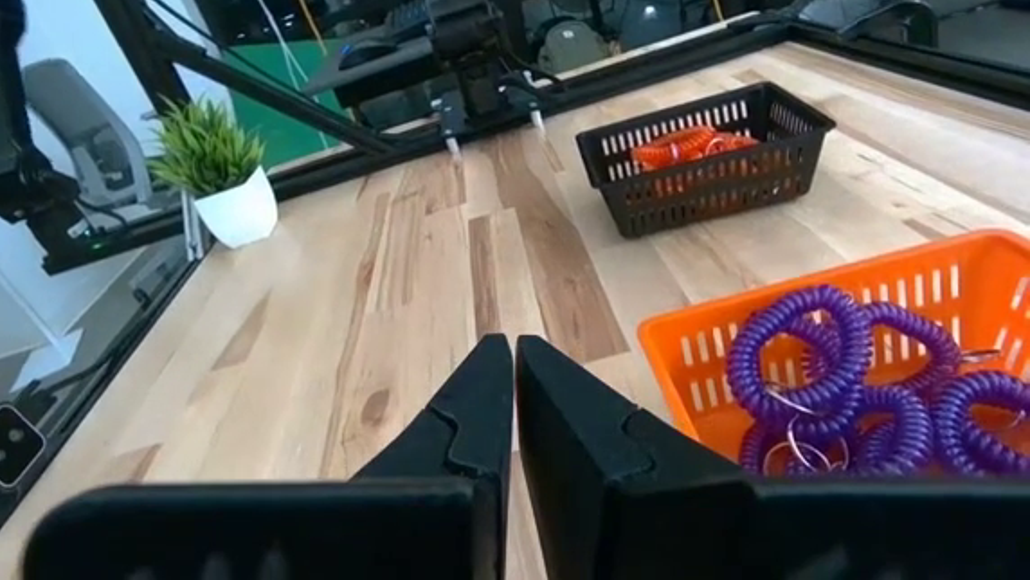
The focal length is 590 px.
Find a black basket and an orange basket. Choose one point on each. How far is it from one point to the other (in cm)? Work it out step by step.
Black basket: pixel (715, 186), depth ≈ 39.6 cm
Orange basket: pixel (955, 280), depth ≈ 24.2 cm
Difference in the image plane ≈ 6.7 cm
Depth difference = 39.6 - 24.2 = 15.4 cm
Straight-line distance = √(difference in the image plane² + depth difference²) = √(6.7² + 15.4²) = 16.8 cm
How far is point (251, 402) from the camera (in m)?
0.401
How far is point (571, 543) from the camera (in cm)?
7.1
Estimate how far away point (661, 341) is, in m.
0.255
